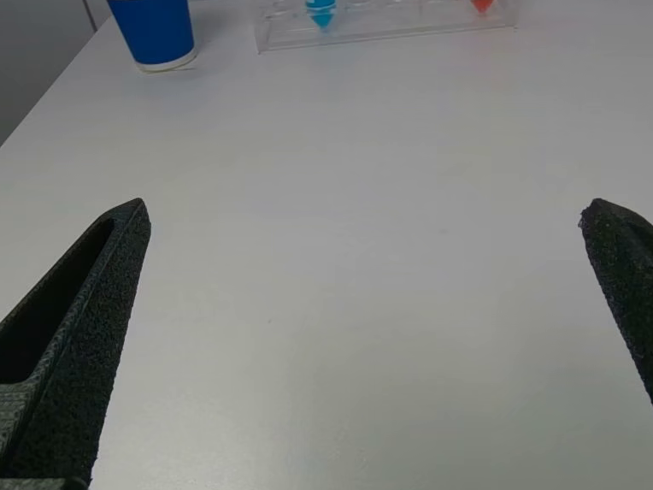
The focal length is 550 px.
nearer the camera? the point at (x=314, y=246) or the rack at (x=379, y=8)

The point at (x=314, y=246) is closest.

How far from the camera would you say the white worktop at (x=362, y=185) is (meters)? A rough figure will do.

Roughly 0.35m.

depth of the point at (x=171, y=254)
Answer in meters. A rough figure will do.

Estimated at 0.32m.

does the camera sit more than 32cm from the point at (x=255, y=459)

Nope.

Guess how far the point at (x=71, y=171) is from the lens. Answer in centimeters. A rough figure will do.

About 40cm.

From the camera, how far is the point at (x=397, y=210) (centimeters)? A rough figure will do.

Approximately 33cm.

